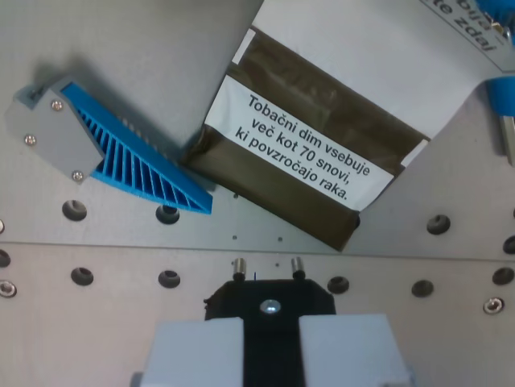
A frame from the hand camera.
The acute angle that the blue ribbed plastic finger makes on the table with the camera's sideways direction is 44 deg.
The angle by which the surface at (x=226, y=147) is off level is 6 deg.
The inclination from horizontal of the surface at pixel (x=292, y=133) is 23 deg.
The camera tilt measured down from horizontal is 65 deg.
